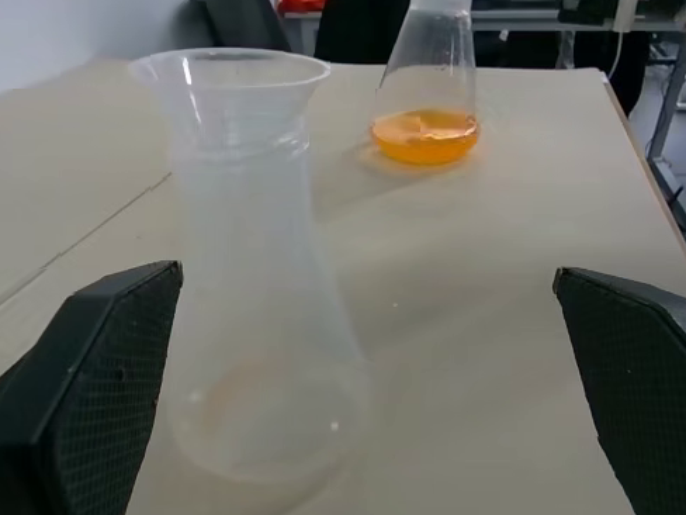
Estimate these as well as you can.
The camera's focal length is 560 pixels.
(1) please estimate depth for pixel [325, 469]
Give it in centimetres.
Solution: ~21.4 centimetres
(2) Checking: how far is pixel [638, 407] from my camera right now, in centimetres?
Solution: ~7.6 centimetres
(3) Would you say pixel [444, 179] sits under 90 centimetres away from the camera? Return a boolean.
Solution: True
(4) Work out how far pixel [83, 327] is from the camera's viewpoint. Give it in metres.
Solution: ~0.068 metres
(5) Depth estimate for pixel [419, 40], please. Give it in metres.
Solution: ~0.402 metres
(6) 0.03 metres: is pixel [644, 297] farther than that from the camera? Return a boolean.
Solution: True
